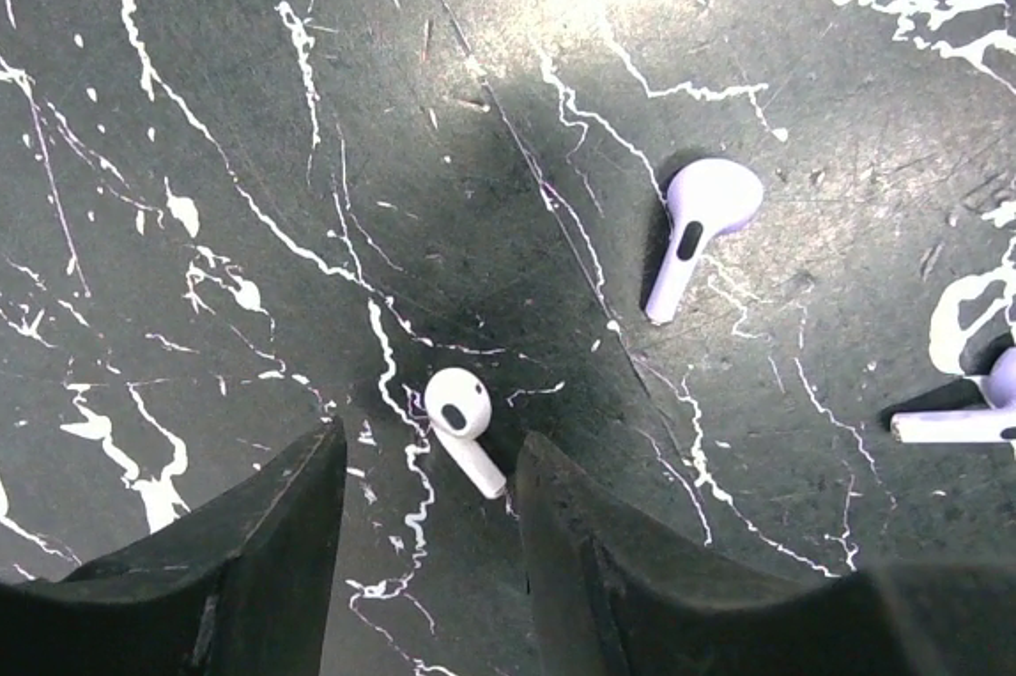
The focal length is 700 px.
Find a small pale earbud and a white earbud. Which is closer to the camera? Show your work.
Small pale earbud: at (974, 425), depth ≈ 13.1 cm
White earbud: at (459, 407), depth ≈ 15.4 cm
Depths: 13.1 < 15.4
Closer: small pale earbud
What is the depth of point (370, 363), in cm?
15.6
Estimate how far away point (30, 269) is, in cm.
16.1
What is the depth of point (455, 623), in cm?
17.6
